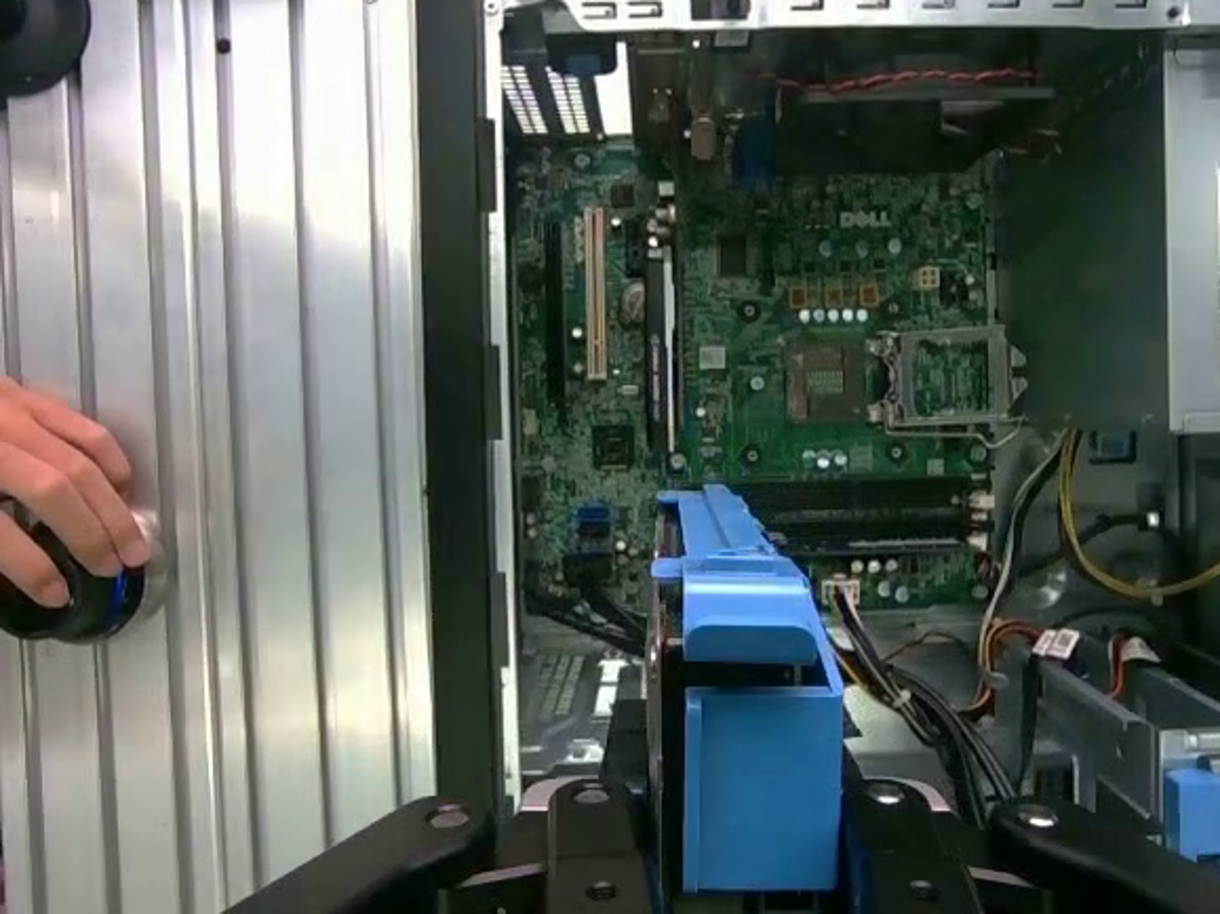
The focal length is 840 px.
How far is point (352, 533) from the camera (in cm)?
45.0
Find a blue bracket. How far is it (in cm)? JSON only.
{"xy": [761, 744], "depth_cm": 11.1}
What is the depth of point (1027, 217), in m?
0.404
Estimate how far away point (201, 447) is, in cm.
44.8
